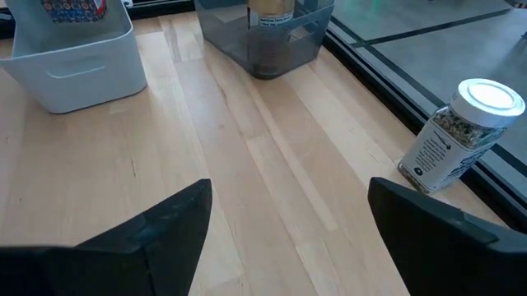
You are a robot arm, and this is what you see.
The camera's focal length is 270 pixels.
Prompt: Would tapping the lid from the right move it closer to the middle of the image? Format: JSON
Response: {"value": "yes"}

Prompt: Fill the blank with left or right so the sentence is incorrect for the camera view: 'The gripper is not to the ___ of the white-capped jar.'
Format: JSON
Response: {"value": "left"}

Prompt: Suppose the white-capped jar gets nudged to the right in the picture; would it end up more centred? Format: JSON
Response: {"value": "no"}

